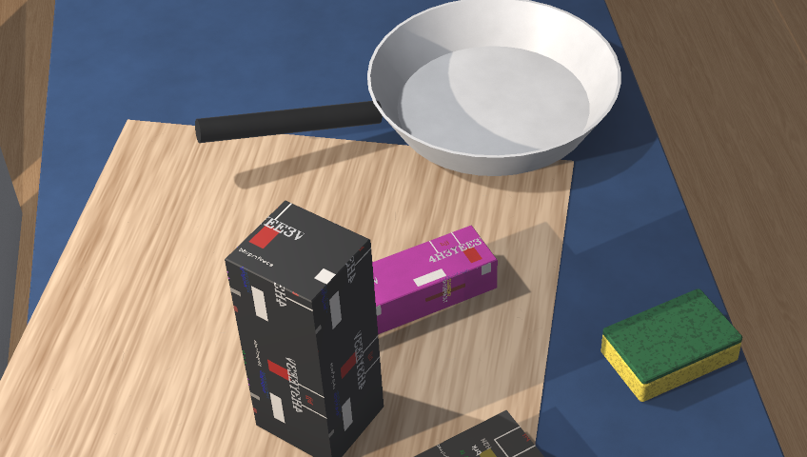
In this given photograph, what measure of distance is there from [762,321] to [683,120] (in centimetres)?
49.4

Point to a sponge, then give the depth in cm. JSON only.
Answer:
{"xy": [670, 345], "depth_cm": 107.7}

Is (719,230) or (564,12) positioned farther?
(719,230)

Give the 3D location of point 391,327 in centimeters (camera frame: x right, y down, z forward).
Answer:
(-1.0, 8.2, 113.4)

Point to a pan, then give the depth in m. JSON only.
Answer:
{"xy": [470, 89], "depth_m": 1.344}

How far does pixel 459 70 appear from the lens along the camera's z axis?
136.5cm

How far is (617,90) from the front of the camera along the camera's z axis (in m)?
1.270

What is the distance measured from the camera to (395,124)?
1.249m

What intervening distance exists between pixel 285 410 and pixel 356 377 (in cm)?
6.2

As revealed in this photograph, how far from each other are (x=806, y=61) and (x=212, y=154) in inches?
65.59

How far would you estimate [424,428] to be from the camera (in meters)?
1.063

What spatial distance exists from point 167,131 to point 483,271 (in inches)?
14.60

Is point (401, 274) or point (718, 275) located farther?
point (718, 275)

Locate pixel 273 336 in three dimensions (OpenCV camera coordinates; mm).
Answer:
(-92, 76, 965)

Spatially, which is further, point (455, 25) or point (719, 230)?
point (719, 230)

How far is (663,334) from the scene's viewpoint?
108.4 centimetres

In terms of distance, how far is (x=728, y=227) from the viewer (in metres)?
2.333

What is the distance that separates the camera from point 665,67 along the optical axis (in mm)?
2641

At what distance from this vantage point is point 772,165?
7.992 feet
